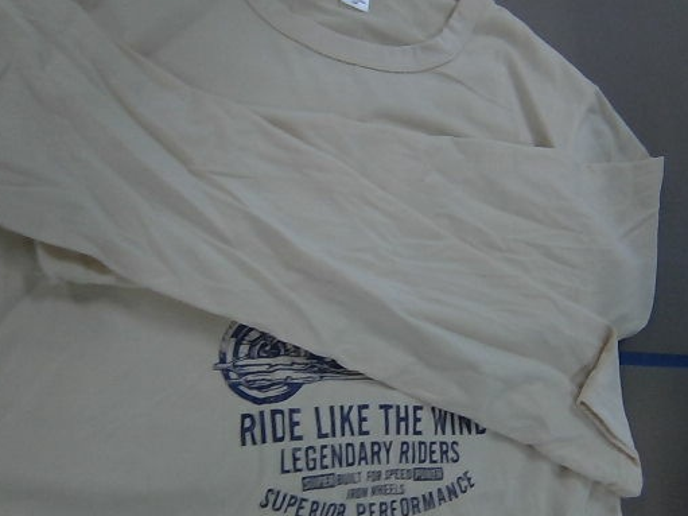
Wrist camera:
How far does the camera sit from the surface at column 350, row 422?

33.9 cm.

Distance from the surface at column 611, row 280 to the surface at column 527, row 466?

14.9 cm.

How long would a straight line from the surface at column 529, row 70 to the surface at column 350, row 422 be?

29.4 cm.

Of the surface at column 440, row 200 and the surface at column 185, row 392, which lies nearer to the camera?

The surface at column 185, row 392.

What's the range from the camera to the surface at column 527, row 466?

38.2 cm.

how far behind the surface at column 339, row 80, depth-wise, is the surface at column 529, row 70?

7.1 cm.

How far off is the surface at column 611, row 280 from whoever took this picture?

43.7 cm.

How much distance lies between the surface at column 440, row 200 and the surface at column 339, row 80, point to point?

9.8 cm.

